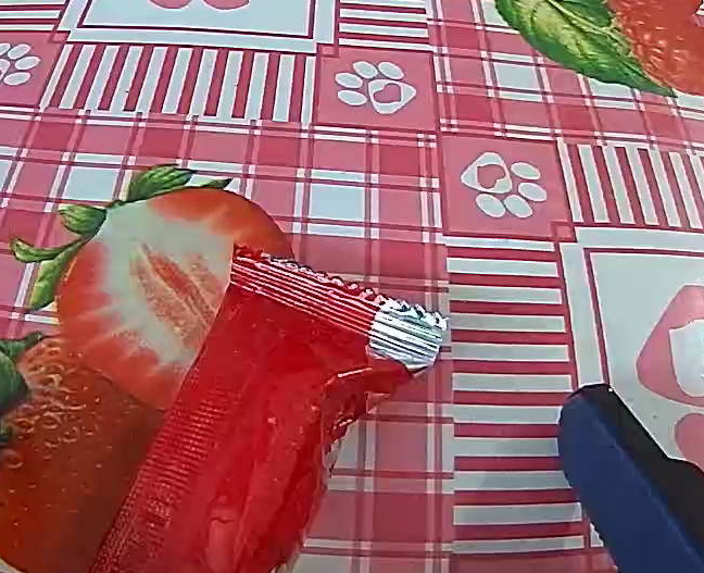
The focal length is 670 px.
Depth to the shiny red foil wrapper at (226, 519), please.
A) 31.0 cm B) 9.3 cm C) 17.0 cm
B
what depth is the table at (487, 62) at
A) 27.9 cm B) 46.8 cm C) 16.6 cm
C
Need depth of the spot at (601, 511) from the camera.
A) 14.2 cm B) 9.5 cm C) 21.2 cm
B
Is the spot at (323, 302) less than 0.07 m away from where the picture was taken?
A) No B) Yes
A
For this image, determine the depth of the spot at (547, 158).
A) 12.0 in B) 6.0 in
B
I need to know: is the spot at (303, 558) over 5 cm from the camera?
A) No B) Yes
B
